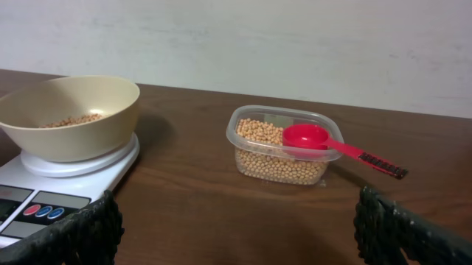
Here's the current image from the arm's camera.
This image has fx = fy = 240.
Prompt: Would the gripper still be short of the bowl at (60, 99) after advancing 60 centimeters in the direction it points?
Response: no

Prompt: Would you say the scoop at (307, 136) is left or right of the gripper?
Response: right

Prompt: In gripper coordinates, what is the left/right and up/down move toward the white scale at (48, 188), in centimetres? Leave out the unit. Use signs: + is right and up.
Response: [-22.6, -11.2]

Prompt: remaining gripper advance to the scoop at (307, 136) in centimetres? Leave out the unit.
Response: 25.1

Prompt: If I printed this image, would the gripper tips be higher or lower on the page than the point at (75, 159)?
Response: lower

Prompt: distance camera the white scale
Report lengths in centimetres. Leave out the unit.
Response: 28.8

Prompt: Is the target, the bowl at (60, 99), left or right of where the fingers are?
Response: left

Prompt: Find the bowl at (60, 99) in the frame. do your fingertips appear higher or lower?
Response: lower

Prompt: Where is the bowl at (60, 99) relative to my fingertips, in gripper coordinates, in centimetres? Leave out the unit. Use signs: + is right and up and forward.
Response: [-27.1, -3.6, 28.1]

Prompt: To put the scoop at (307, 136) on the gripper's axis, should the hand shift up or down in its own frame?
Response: down

